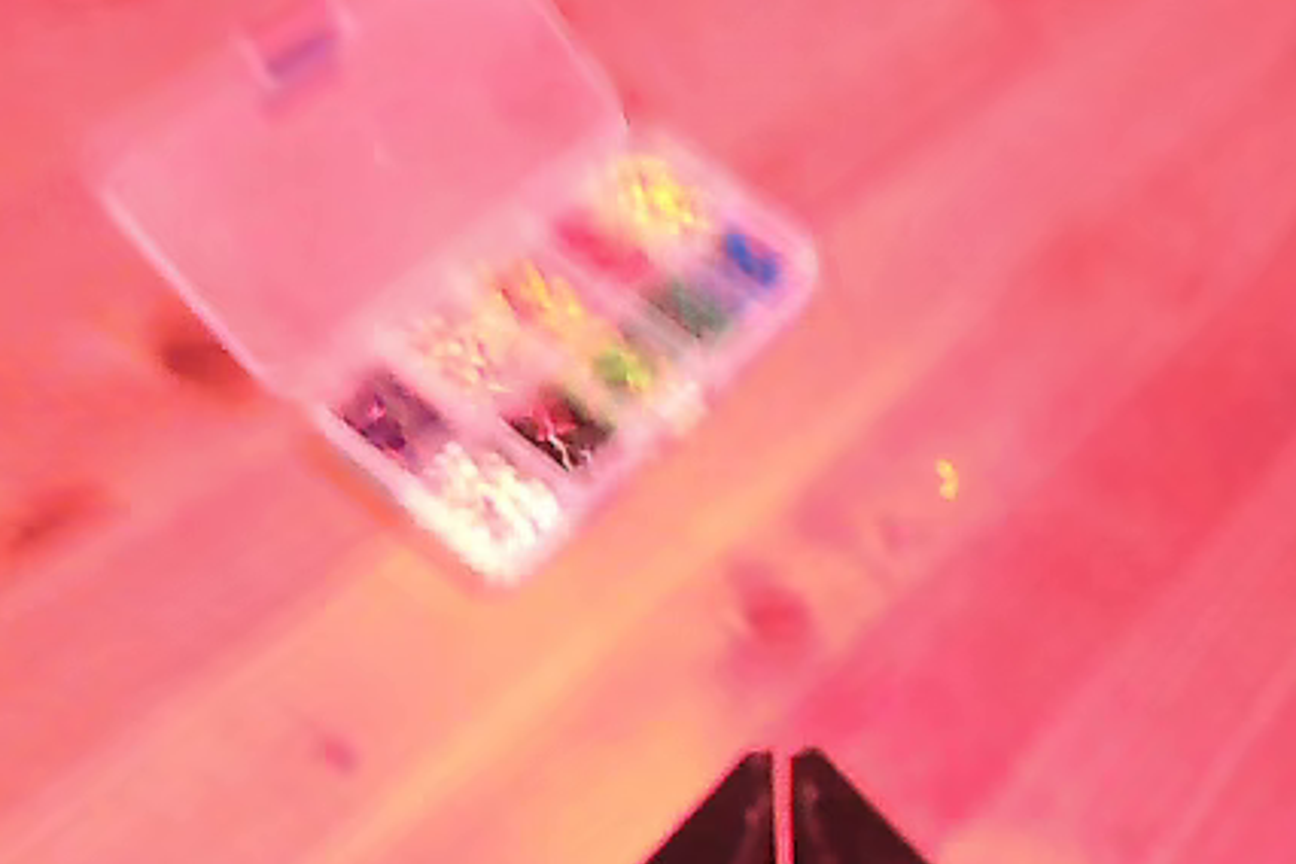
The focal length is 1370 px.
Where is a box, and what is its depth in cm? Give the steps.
Pixel: (503, 287)
Endpoints: (254, 40), (672, 441)
Size in the image = √((672 − 254)² + (441 − 40)²) = 579 px
True size ≈ 13.9 cm
Distance from the camera = focal length × true size / size in the image = 1370 × 13.9 / 579 = 32.9 cm
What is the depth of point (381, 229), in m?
0.363
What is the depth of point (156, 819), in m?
0.280
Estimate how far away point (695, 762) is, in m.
0.307
